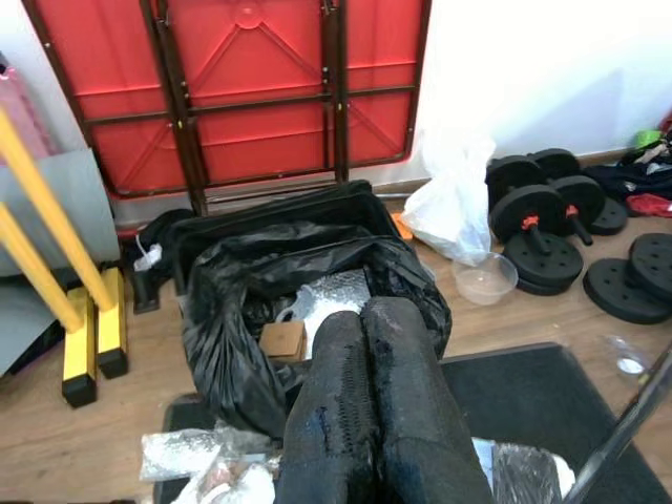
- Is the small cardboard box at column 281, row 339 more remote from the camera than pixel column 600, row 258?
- no
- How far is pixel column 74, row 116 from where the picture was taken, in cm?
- about 101.0cm
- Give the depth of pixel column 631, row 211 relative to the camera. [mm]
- about 1441mm
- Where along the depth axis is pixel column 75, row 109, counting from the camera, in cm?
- about 95.1cm
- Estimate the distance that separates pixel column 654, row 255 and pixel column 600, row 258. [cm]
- about 13.6cm
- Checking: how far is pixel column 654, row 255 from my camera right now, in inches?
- about 46.8in
